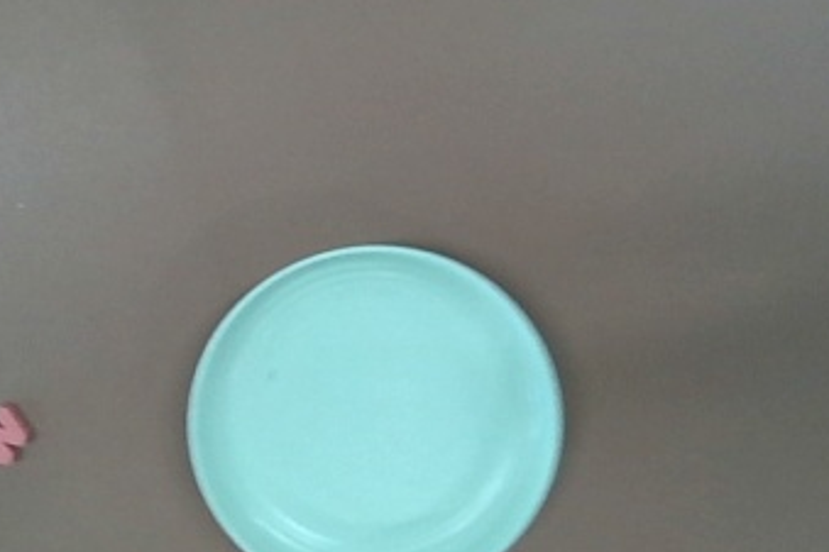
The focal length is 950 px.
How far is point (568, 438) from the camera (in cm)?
52.8
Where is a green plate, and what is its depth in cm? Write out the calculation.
Pixel: (375, 423)
Endpoints: (187, 423), (563, 423)
Size in the image = 563 − 187 = 376 px
Physical size ≈ 20.2 cm
Depth = focal length × physical size / size in the image = 950 × 20.2 / 376 = 51.0 cm
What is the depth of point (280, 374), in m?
0.525
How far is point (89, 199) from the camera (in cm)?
51.9
